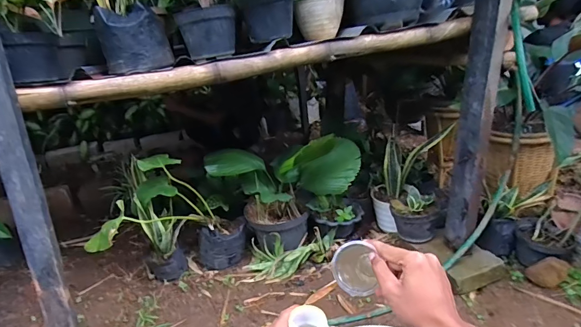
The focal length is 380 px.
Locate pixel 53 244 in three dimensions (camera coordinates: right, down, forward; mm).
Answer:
(-667, 229, 1022)

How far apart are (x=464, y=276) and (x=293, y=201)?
0.69 m

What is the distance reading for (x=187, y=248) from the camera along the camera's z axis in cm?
163.6

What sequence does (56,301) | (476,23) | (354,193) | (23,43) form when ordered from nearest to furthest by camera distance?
(23,43)
(56,301)
(476,23)
(354,193)

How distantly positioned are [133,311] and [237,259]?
43.3cm

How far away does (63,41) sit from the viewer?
41.92 inches

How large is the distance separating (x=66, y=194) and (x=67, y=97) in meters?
1.44

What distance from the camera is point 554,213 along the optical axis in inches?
61.43

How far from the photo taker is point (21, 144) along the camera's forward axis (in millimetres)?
914

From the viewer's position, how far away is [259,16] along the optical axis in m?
1.05

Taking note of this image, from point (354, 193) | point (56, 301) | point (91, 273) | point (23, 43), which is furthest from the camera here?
point (354, 193)

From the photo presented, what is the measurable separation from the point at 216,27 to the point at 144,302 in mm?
1017

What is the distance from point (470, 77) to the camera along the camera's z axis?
4.122 feet

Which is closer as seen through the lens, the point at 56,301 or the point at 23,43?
the point at 23,43

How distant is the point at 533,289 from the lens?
1.35 metres

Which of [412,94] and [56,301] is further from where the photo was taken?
[412,94]

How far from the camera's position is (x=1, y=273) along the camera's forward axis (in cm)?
163.5

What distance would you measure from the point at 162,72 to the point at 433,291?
2.806 feet

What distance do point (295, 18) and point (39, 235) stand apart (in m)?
0.97

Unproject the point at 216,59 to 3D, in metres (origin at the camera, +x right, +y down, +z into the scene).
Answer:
(-0.209, -0.293, 1.062)

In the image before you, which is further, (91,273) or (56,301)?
(91,273)

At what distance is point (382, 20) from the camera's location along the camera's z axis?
1183 mm

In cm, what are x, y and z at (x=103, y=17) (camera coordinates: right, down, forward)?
(-49.3, -38.5, 97.3)
